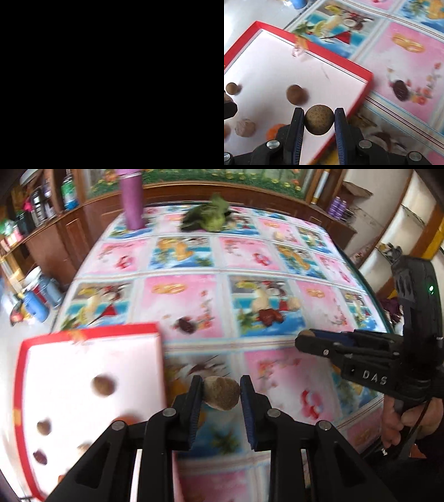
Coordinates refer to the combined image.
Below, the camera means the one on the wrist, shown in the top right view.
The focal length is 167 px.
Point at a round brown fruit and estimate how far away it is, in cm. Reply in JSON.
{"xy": [319, 119], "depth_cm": 10.9}
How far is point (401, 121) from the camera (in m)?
0.17
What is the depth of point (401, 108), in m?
0.18
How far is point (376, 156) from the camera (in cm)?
6.4
